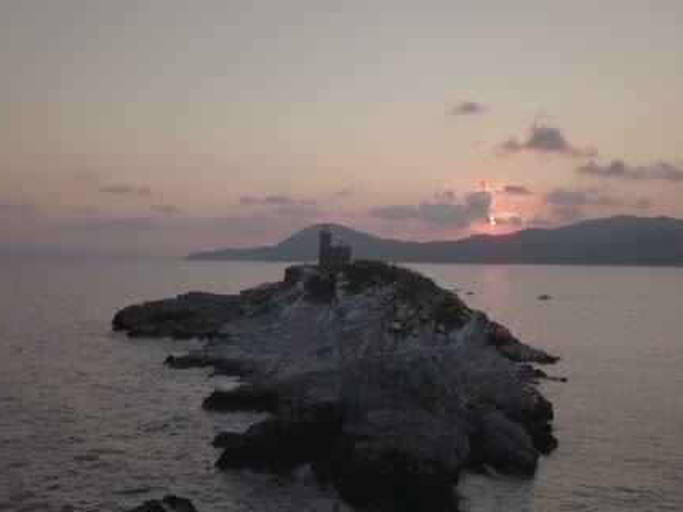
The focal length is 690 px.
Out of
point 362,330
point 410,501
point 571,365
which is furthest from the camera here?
point 571,365

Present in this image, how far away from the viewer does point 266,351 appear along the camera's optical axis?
192 ft

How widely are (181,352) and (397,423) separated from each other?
43.0m

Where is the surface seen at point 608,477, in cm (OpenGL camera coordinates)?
(1309, -1087, -3367)

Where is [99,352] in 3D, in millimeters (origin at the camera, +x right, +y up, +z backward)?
(-24944, -10026, -71024)

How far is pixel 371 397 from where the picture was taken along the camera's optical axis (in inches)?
1357

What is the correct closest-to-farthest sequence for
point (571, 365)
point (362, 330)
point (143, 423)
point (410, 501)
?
point (410, 501) < point (143, 423) < point (362, 330) < point (571, 365)

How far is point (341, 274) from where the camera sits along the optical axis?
60.5m

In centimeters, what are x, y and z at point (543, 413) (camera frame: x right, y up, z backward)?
(1304, -1022, -4448)

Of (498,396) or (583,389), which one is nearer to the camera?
(498,396)

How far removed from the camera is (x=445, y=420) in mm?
34115

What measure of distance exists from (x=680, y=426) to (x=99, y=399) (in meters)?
38.5

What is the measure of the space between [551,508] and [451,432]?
5.47m

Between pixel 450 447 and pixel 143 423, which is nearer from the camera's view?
pixel 450 447

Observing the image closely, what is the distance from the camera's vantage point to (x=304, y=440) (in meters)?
34.1

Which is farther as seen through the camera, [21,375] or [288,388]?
[21,375]

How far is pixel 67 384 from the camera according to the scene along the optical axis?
53145mm

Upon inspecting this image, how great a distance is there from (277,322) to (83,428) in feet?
74.6

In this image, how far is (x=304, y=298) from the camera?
61.2 m

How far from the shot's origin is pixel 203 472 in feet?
108

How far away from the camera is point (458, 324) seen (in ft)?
180

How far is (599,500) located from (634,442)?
10.2 metres

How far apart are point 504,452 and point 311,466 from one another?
1005 centimetres
